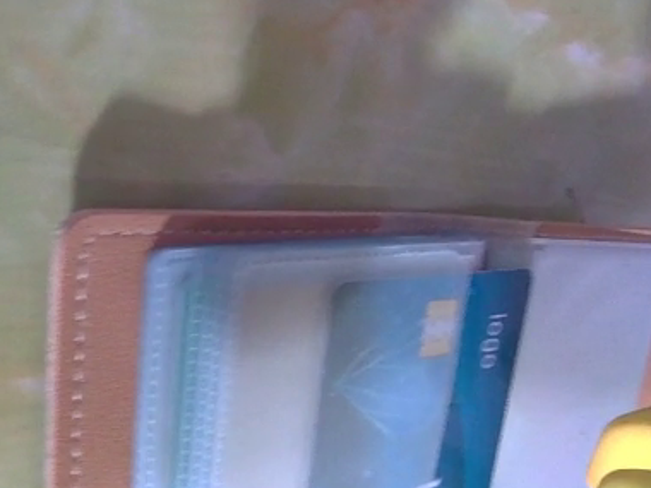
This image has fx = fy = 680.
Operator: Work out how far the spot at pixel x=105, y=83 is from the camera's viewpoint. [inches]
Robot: The depth is 3.6in.
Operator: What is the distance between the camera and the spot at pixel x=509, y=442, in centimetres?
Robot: I'd estimate 15.1cm.
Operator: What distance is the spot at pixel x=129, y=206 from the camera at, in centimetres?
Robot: Looks like 9.7cm.
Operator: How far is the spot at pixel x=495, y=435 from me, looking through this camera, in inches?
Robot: 5.7in or so.
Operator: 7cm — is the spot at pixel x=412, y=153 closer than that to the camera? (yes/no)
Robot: No.
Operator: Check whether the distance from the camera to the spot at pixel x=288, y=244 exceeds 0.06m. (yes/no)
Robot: Yes.
